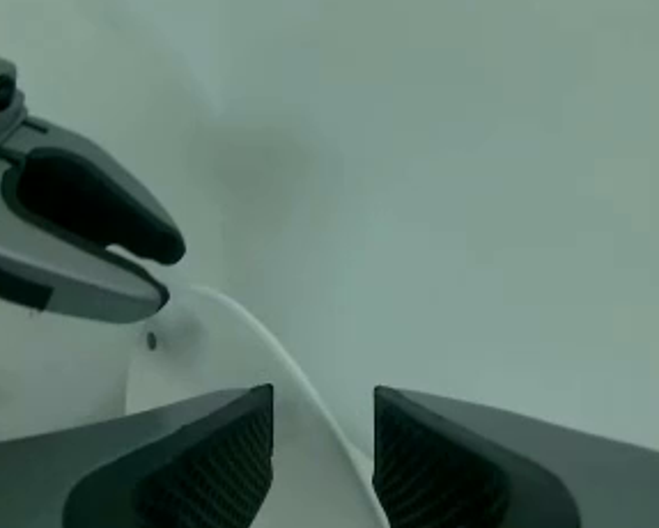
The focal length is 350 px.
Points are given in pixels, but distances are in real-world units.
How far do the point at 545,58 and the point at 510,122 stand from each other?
2.96 inches

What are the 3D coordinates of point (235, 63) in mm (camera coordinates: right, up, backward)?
(-187, 395, -602)

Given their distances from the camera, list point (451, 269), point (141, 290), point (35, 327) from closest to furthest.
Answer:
point (141, 290)
point (451, 269)
point (35, 327)

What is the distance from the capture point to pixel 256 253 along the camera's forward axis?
2.371 feet

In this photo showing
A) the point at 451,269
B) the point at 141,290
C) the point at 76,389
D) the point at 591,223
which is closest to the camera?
the point at 141,290

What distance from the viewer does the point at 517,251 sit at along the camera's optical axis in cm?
36.2

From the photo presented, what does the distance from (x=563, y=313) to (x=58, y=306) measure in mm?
431

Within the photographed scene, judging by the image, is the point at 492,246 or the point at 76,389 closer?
the point at 492,246

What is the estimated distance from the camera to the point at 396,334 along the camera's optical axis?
51.9 cm

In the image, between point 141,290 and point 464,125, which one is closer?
point 141,290

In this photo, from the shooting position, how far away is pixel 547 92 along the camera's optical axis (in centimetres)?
28.8

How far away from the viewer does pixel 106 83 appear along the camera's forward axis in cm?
49.8

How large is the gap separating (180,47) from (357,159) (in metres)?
0.434

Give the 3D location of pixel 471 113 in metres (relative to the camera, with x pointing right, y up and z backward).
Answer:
(0.160, 0.165, -0.349)

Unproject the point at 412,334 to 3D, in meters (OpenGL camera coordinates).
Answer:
(0.120, -0.103, -0.498)

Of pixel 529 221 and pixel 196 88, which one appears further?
pixel 196 88

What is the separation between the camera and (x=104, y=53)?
0.472 metres

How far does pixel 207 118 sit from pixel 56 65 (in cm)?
31.3

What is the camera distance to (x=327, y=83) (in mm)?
473

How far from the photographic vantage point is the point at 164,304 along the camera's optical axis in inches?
5.95

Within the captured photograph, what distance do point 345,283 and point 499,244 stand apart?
0.849ft

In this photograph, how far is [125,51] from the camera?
0.496 m

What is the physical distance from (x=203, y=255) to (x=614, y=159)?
77.8cm
